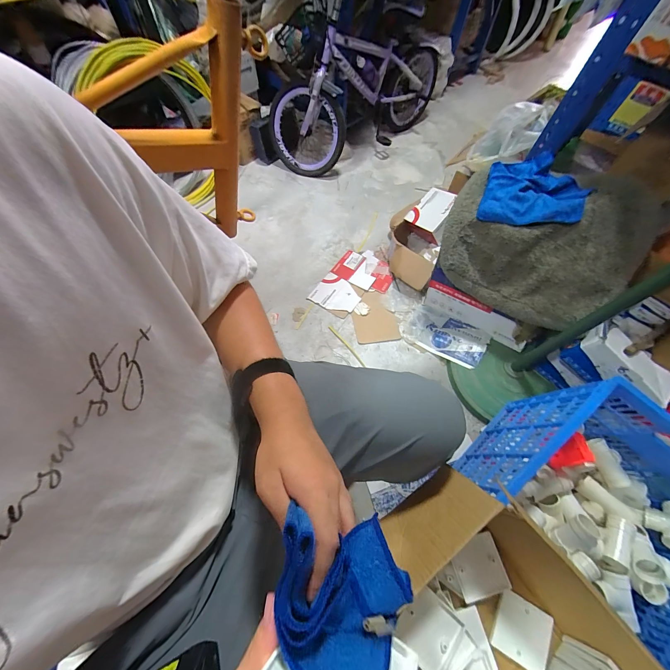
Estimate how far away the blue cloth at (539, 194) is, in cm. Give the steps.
Opposite edges: (481, 197), (590, 192)
Real size ≈ 32.8 cm
Apparent size = √((590 − 481)² + (197 − 192)²) = 109 px
Focal length ≈ 280 px
Distance from the camera = focal length × real size / apparent size = 280 × 32.8 / 109 = 84.3 cm
